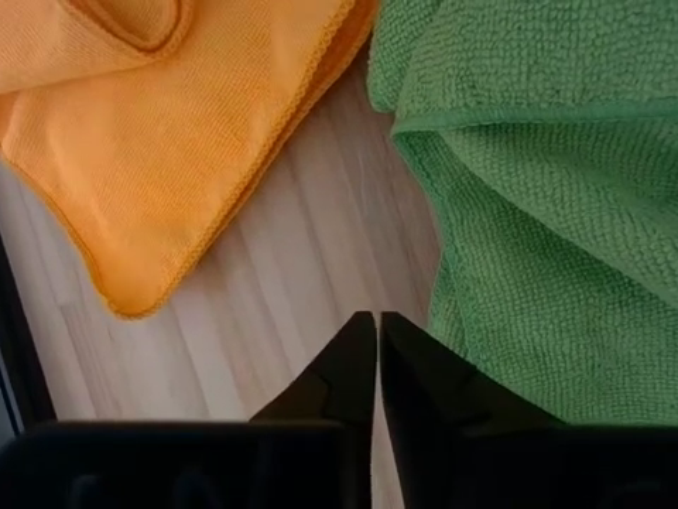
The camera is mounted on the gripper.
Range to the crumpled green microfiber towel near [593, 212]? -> Approx. 111 millimeters.
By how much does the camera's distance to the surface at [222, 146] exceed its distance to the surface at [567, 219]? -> Approx. 93 millimeters.
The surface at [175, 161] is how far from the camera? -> Approx. 221 millimeters.
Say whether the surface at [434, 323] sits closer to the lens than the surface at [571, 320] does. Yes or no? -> No.
